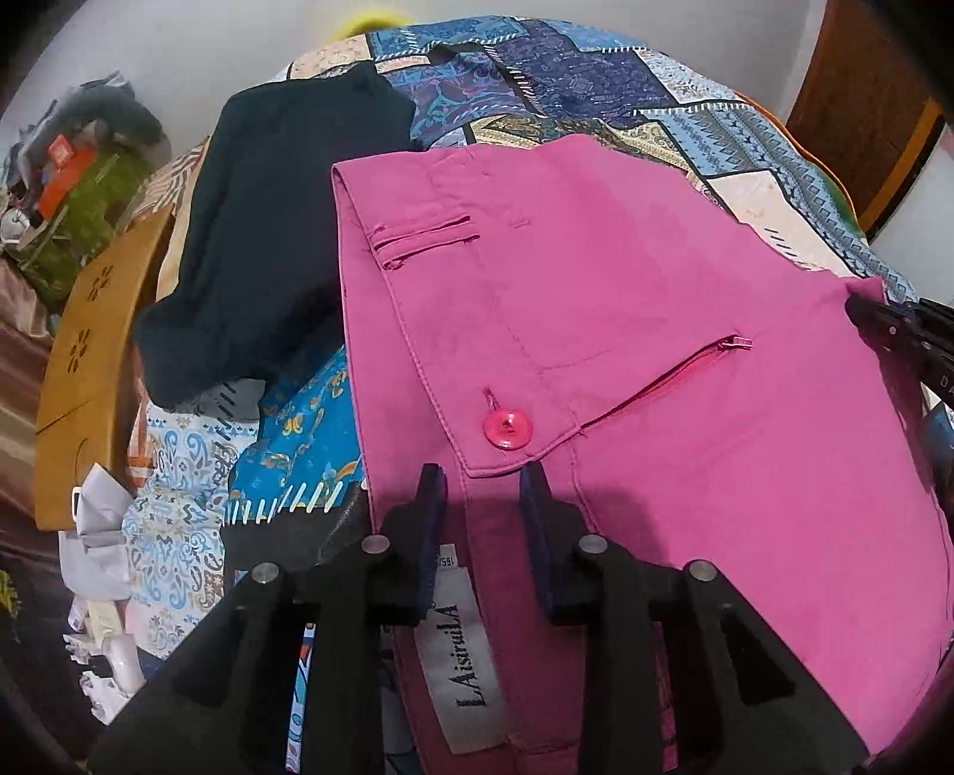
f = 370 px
the white label depth value ... 7.5 centimetres.
grip width for the pink button ... 1.6 centimetres.
the dark navy garment compared to the pink button, nearer ... The pink button.
the patchwork bedspread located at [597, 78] depth estimate ... 34.5 centimetres.
